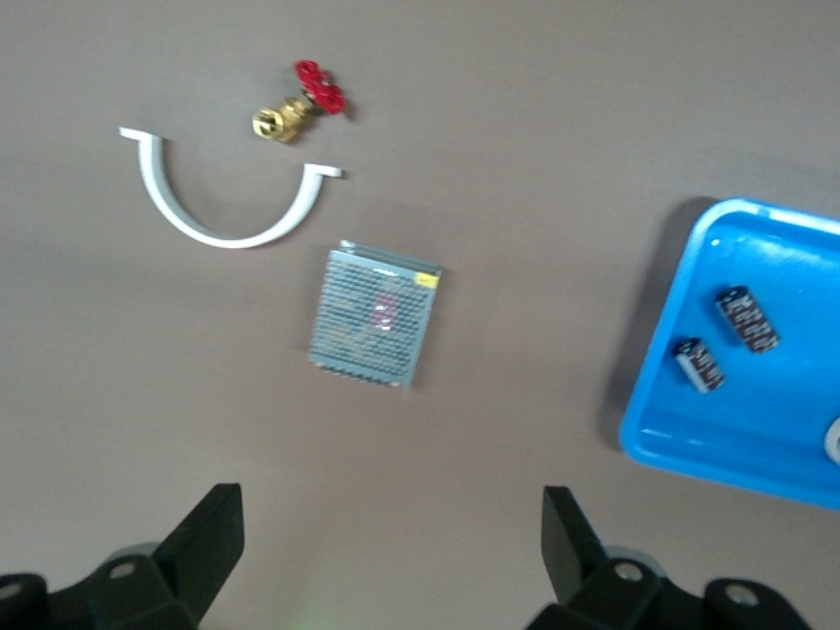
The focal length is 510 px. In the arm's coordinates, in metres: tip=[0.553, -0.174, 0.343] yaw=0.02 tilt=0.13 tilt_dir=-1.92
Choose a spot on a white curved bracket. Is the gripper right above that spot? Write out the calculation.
White curved bracket: at (150, 145)
Spot straight below the gripper: (429, 317)
Error right in the image ≈ -0.252 m
Error up in the image ≈ 0.159 m
Image right, in the arm's axes = (cos(yaw), sin(yaw)) = (cos(0.02), sin(0.02)) = (1.000, 0.020)
Image up, in the arm's axes = (-sin(yaw), cos(yaw)) = (-0.020, 1.000)
Move = error right × image right + error up × image up = -0.252 × (1.000, 0.020) + 0.159 × (-0.020, 1.000) = (-0.255, 0.154) m
New position = tip + move = (0.553, -0.174) + (-0.255, 0.154) = (0.298, -0.020) m
Distance to move = √((-0.255)² + 0.154²) = 0.298 m
Lined up (within 0.02 m)? 0.298 ≥ 0.02, so no
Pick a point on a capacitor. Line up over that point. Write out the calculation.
Capacitor: at (692, 355)
Spot straight below the gripper: (429, 317)
Error right in the image ≈ 0.245 m
Error up in the image ≈ -0.039 m
Image right, in the arm's axes = (cos(yaw), sin(yaw)) = (cos(0.02), sin(0.02)) = (1.000, 0.020)
Image up, in the arm's axes = (-sin(yaw), cos(yaw)) = (-0.020, 1.000)
Move = error right × image right + error up × image up = 0.245 × (1.000, 0.020) + (-0.039) × (-0.020, 1.000) = (0.246, -0.034) m
New position = tip + move = (0.553, -0.174) + (0.246, -0.034) = (0.799, -0.208) m
Distance to move = √(0.246² + (-0.034)²) = 0.248 m
Lined up already (within 0.02 m)? 0.248 ≥ 0.02, so no
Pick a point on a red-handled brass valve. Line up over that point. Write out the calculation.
Red-handled brass valve: at (281, 124)
Spot straight below the gripper: (429, 317)
Error right in the image ≈ -0.126 m
Error up in the image ≈ 0.172 m
Image right, in the arm's axes = (cos(yaw), sin(yaw)) = (cos(0.02), sin(0.02)) = (1.000, 0.020)
Image up, in the arm's axes = (-sin(yaw), cos(yaw)) = (-0.020, 1.000)
Move = error right × image right + error up × image up = -0.126 × (1.000, 0.020) + 0.172 × (-0.020, 1.000) = (-0.129, 0.169) m
New position = tip + move = (0.553, -0.174) + (-0.129, 0.169) = (0.424, -0.005) m
Distance to move = √((-0.129)² + 0.169²) = 0.213 m
Lined up already (within 0.02 m)? 0.213 ≥ 0.02, so no
